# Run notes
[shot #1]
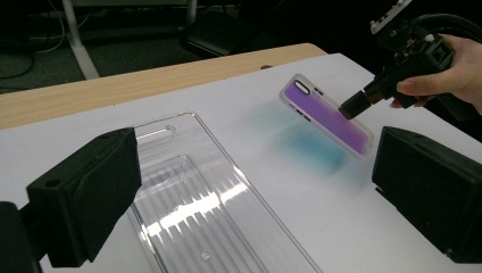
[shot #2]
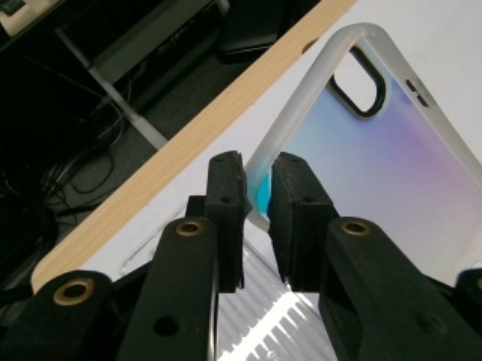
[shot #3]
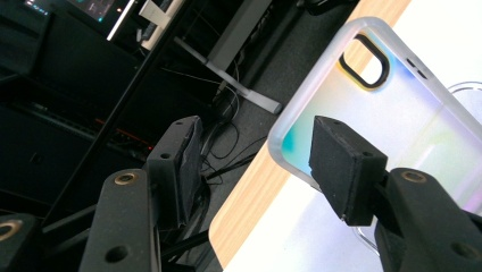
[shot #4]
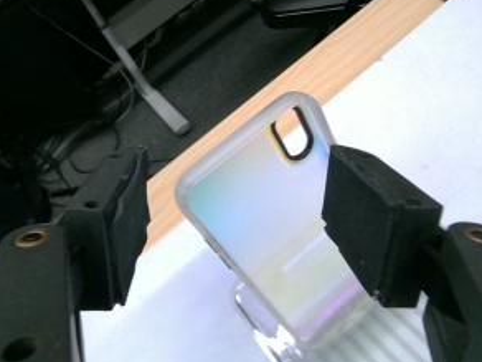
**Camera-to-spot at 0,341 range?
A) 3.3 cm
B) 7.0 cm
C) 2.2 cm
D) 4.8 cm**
D

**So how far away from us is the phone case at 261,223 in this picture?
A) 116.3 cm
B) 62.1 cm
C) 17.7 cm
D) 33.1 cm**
C

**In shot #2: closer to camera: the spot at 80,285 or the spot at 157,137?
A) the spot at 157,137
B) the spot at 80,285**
B

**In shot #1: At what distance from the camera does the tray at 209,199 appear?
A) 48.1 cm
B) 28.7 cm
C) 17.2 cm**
B

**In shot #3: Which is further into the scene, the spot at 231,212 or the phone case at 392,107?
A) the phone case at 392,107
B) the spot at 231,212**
B

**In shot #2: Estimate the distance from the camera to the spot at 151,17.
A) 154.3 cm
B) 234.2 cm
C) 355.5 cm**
A

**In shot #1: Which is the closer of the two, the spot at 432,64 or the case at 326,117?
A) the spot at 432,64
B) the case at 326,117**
A

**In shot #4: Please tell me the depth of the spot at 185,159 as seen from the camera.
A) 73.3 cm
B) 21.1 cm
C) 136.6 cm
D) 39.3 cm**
D

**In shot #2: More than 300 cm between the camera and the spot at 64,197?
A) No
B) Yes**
A

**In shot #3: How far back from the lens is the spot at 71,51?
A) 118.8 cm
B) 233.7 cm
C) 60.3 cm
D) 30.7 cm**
A

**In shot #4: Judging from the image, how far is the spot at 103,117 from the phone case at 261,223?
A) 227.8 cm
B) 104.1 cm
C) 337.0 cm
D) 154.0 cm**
D

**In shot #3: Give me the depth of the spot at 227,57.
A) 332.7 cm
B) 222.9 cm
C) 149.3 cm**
C

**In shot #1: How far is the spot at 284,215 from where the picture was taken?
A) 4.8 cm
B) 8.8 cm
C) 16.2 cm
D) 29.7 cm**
D

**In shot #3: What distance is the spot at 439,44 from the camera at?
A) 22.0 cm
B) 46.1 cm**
A

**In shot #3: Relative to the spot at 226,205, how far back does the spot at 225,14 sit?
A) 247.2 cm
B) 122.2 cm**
B

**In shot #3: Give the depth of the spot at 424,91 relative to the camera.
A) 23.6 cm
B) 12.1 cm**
B

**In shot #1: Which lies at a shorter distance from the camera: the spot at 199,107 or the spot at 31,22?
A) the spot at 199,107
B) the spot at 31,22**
A

